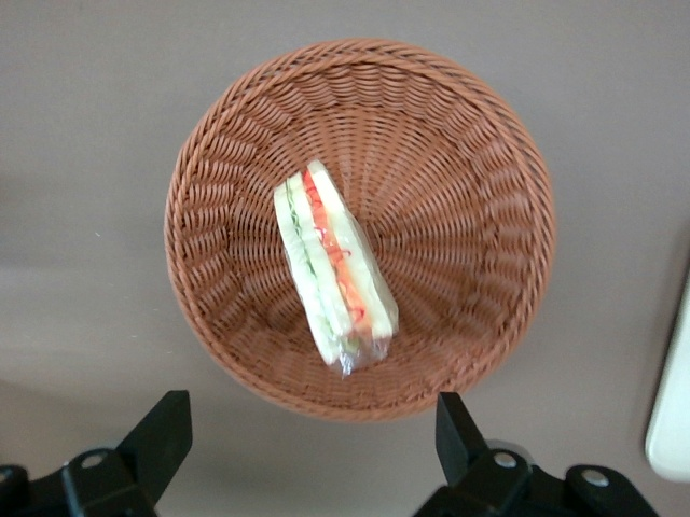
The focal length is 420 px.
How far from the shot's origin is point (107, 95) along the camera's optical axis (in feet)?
1.123

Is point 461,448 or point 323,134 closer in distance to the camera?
point 461,448

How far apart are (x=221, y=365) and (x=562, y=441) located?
338mm

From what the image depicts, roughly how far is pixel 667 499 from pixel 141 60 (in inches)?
25.37

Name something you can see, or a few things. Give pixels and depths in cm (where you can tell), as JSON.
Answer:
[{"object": "basket", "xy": [475, 162], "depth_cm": 33.0}, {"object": "tray", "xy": [675, 409]}]

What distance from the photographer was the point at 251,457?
42.7 centimetres

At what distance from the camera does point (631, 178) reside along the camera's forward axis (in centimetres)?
35.1

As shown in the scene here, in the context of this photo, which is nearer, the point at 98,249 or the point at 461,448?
the point at 461,448

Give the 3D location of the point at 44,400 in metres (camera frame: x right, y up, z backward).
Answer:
(-0.302, -0.136, -0.414)

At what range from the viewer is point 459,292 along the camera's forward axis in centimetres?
36.3

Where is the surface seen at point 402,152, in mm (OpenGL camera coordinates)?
(44, 90, -336)

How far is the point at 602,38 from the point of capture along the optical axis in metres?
0.325

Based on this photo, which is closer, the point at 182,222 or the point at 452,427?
the point at 452,427

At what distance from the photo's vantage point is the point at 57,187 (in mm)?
362

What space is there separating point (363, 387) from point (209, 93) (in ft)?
0.914

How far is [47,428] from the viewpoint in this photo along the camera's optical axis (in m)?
0.422

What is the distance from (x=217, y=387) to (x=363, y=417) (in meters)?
0.153

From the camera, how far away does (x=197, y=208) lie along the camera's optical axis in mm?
322
